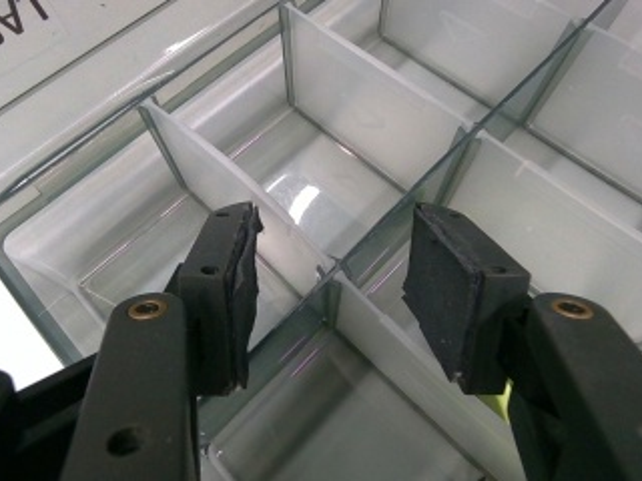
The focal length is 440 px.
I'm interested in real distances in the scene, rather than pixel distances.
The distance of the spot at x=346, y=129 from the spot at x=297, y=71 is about 0.024 m.
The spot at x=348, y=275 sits 0.092 m from the camera.
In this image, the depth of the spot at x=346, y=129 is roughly 0.141 m.
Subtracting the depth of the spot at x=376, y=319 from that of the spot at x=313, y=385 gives 0.032 m.
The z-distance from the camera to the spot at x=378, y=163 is 0.142 m.
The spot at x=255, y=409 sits 0.113 m from the camera.
